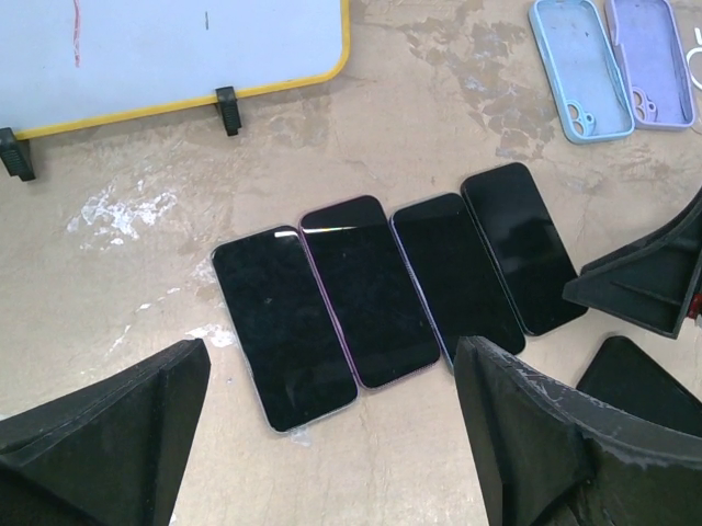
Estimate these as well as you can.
The blue case located at (572, 66) is how far from the black phone case located at (654, 389)?
Options: 82.5 cm | 133.9 cm | 50.8 cm | 31.3 cm
31.3 cm

The purple case located at (648, 60) is how far from the whiteboard located at (105, 55)?
Options: 151.2 cm | 50.5 cm | 87.4 cm
50.5 cm

The surface at (31, 208) is how far from the surface at (327, 377)?
Options: 15.7 cm | 24.6 cm
24.6 cm

The surface at (487, 483) is how far from the surface at (49, 452)?
Options: 4.9 cm | 10.1 cm | 2.4 cm | 20.9 cm
10.1 cm

The surface at (105, 236) is how far from the surface at (655, 392)?
Options: 72.4 cm | 46.7 cm
46.7 cm

Tell me the distance from the viewpoint to the purple case located at (648, 60).
Options: 145.3 cm | 48.0 cm | 69.5 cm | 100.5 cm
48.0 cm

depth of the black phone case located at (654, 389)
Options: 19.9 cm | 40.2 cm | 9.8 cm | 4.9 cm
40.2 cm

